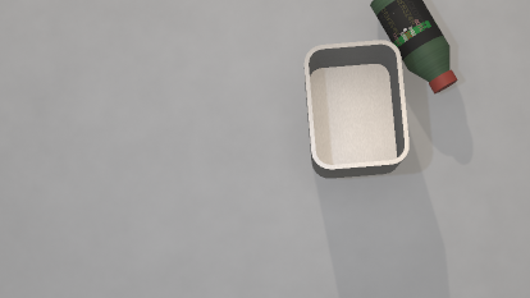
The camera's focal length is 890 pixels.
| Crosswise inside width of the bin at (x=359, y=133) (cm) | 9 cm |
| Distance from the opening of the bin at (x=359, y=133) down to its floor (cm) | 9 cm |
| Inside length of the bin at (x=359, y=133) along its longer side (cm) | 12 cm |
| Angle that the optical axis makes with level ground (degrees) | 82° |
